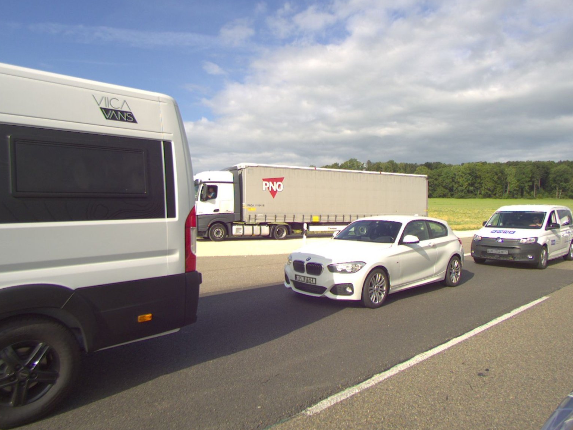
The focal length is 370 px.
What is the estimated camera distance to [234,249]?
1513cm

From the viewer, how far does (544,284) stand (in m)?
7.62

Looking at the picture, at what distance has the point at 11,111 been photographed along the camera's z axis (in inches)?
100

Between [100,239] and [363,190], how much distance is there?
70.8 feet

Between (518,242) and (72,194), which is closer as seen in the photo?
(72,194)

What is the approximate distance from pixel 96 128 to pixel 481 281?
7.97 m

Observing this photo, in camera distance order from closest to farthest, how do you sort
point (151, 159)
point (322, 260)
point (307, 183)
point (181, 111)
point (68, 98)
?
1. point (68, 98)
2. point (151, 159)
3. point (181, 111)
4. point (322, 260)
5. point (307, 183)

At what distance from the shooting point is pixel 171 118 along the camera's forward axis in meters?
3.33

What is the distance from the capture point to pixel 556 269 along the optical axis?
32.5 feet

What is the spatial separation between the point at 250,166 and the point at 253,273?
39.0 ft

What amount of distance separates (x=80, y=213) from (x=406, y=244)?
521 cm

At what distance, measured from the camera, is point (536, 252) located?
983 cm

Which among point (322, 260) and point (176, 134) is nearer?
point (176, 134)

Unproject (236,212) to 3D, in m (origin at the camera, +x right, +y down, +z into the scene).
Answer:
(-2.66, -0.16, 19.82)

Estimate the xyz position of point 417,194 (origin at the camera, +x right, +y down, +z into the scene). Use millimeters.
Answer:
(8974, -1322, 25434)

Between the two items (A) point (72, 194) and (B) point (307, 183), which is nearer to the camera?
(A) point (72, 194)

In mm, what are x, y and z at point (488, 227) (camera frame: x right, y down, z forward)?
(5999, 350, 11084)

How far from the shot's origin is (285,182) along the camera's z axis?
21.0 m

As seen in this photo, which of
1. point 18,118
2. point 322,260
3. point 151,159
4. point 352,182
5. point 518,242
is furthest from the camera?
point 352,182

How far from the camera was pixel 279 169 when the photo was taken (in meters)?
20.9

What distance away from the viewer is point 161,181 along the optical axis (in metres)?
3.19

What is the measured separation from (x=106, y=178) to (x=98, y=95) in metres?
0.64

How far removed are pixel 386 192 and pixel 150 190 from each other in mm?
22523
